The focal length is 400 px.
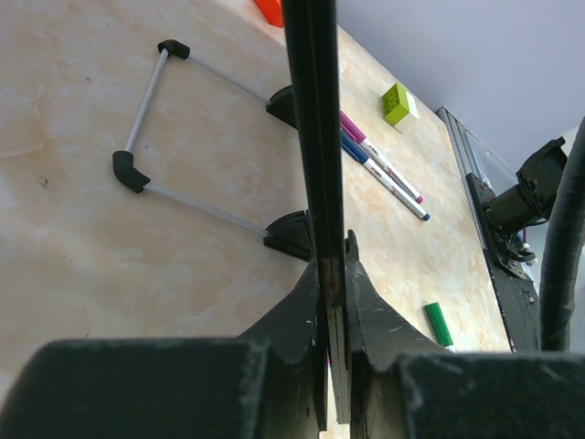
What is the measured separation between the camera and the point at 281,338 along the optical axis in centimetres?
7.1

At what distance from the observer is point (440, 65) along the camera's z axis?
74.0 centimetres

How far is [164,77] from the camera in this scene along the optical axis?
0.303 metres

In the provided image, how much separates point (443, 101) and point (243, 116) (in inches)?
23.46

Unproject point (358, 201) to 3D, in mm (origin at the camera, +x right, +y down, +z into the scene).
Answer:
(65, -17, 381)

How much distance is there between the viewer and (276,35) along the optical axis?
1.555ft

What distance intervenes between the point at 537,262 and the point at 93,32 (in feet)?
2.216

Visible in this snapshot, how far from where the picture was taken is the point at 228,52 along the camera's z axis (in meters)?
0.380

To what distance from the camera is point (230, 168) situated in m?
0.293

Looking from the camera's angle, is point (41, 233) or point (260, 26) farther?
point (260, 26)

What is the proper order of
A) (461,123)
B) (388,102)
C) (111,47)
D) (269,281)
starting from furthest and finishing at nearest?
(461,123)
(388,102)
(111,47)
(269,281)

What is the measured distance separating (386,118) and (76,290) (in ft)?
1.531

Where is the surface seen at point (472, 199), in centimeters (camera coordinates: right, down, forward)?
(28.5, -3.1, 59.9)

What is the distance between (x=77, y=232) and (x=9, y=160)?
4.6 centimetres

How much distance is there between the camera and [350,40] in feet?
2.131

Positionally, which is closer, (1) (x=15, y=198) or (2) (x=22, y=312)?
(2) (x=22, y=312)

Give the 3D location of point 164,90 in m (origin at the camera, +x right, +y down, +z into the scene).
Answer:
(-0.091, -0.093, 0.295)

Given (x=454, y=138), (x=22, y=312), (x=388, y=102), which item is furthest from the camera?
(x=454, y=138)

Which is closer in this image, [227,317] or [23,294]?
[23,294]

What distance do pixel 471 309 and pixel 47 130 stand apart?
1.293ft

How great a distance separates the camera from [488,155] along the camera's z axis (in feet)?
2.693

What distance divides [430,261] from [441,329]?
0.295ft

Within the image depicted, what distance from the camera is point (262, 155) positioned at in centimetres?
32.7
